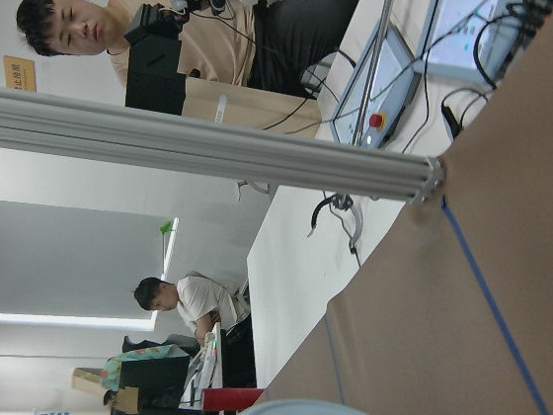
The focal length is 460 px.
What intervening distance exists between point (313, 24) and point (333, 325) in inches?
35.84

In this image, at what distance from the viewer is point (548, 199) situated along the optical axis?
18.33 inches

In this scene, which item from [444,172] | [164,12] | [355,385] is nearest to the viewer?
[444,172]

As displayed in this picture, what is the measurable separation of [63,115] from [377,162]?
0.367 metres

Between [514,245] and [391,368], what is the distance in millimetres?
287

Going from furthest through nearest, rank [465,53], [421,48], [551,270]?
[421,48]
[465,53]
[551,270]

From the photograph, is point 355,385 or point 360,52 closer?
point 355,385

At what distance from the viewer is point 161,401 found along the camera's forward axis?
2.233 m

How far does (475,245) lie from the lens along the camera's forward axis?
55.3cm

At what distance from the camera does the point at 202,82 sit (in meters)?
1.262

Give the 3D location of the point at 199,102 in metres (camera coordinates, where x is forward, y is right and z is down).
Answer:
(1.228, -0.207, -0.284)

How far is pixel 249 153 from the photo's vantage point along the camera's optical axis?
1.768ft

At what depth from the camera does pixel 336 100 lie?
1224 millimetres

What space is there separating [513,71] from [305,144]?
9.79 inches

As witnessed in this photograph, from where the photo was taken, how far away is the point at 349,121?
1.081m

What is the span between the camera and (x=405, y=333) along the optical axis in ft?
2.182

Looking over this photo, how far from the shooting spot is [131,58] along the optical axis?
1104mm

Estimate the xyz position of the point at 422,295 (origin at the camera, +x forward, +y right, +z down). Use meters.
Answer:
(0.638, 0.202, 0.122)

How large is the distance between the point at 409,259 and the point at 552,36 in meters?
0.333

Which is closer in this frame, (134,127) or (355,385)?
(134,127)

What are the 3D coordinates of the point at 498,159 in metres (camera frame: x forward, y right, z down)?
(0.534, 0.256, -0.055)

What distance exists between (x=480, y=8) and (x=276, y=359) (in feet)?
3.725

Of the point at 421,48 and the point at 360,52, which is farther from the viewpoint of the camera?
the point at 360,52
